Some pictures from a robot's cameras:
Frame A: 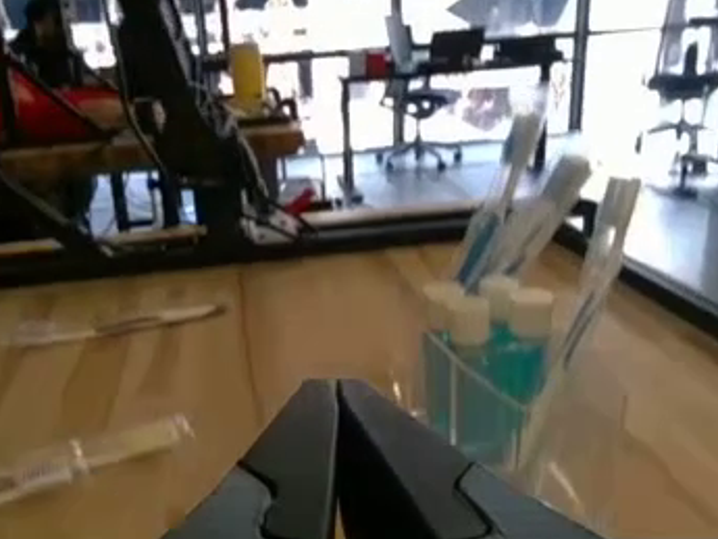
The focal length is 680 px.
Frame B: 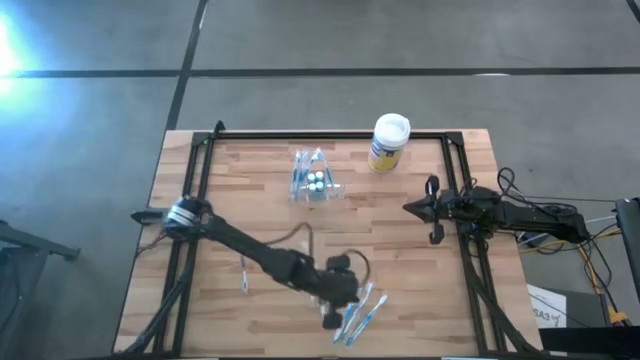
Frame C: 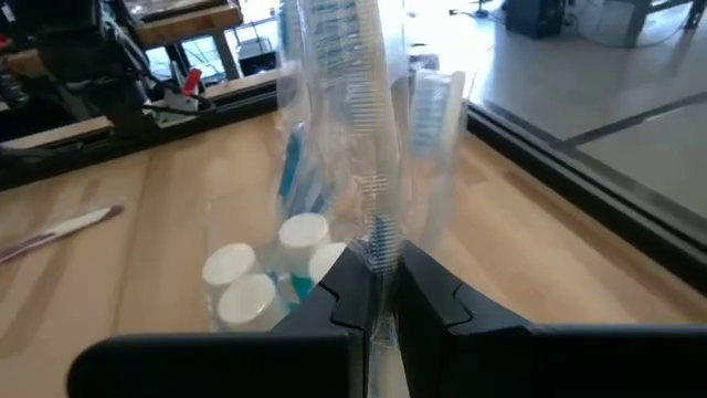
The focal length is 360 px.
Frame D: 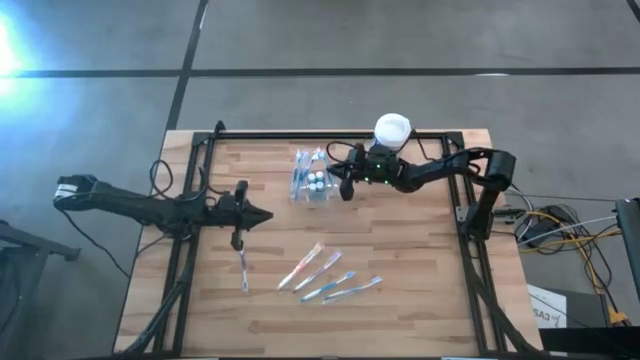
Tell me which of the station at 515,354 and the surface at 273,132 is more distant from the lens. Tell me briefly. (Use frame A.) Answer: That would be the surface at 273,132.
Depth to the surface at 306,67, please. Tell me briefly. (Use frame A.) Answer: About 406.8 cm from the camera.
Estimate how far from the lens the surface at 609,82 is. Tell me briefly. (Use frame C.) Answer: The camera is 214.7 cm from the surface at 609,82.
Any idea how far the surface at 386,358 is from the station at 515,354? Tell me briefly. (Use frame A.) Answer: About 15.9 cm.
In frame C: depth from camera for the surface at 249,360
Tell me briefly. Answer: About 3.4 cm from the camera.
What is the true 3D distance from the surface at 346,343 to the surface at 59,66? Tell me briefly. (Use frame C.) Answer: Close to 50.3 cm.
